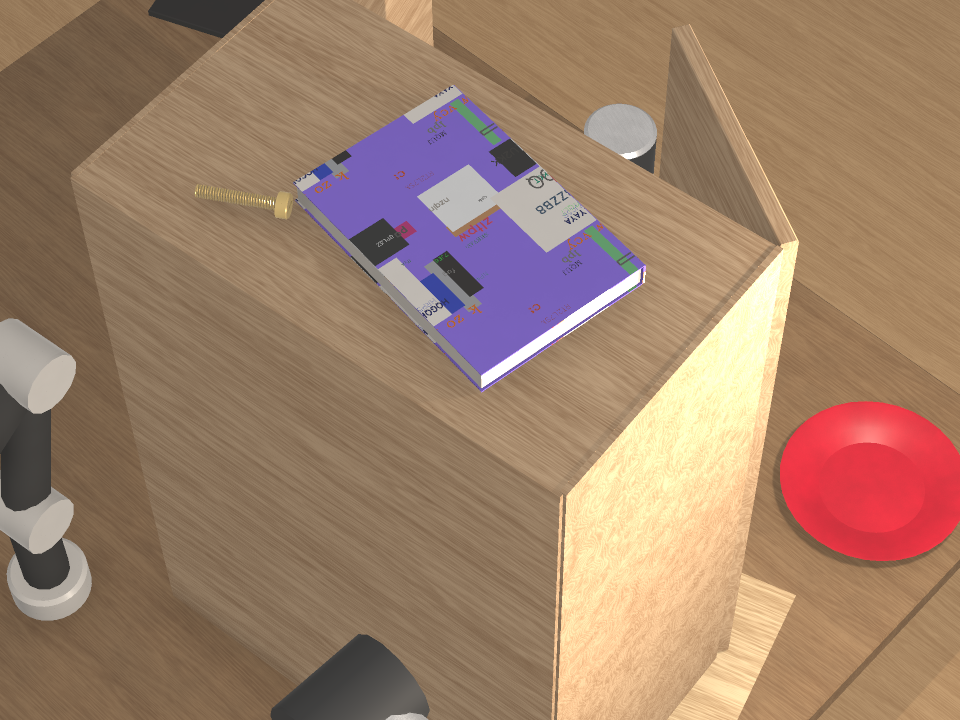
Can you estimate how far pixel 837,472 is from the book near 469,236 (m)? Number only.
=> 0.75
Camera-to-pixel 945,133 range (m)? Number only.
=> 3.27
Which object has the greater depth, the bolt near 249,199 or pixel 837,472?
=> pixel 837,472
